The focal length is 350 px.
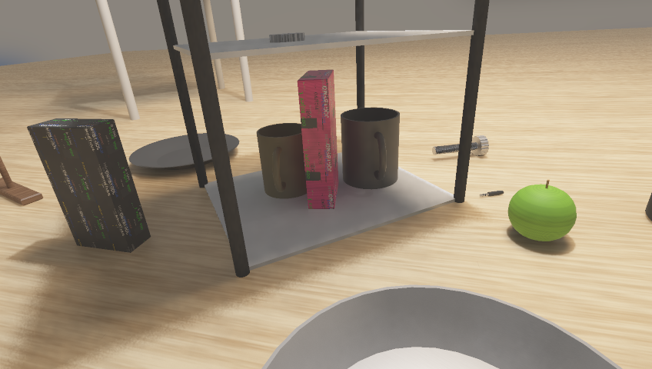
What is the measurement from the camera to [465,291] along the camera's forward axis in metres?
0.282

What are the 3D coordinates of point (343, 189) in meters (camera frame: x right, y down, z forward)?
(0.027, 0.008, 0.557)

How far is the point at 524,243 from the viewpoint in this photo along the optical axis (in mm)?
411

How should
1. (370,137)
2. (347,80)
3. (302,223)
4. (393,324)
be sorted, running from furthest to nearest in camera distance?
1. (347,80)
2. (370,137)
3. (302,223)
4. (393,324)

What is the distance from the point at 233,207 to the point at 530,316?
10.58 inches

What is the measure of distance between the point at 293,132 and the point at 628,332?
46.2cm

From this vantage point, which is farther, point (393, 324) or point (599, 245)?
point (599, 245)

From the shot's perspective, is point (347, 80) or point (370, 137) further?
point (347, 80)

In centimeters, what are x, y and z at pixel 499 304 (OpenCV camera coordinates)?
(13.3, 9.2, 27.0)

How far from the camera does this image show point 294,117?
1.026 meters

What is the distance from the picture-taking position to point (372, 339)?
0.927 ft

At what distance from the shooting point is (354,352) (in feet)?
0.906

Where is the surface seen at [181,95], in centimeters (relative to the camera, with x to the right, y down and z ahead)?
(-22.2, -13.6, 53.8)

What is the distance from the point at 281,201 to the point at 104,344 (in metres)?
0.280

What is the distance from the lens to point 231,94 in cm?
142.3

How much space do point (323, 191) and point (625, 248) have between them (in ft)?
1.172

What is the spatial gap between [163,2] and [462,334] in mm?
539

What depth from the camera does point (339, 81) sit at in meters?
1.573

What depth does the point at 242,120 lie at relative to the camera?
102.6cm

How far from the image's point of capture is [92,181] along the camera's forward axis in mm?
401

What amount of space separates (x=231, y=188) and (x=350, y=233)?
16.9 cm

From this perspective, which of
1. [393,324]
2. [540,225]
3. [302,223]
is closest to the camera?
[393,324]

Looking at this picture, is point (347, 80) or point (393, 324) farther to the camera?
point (347, 80)
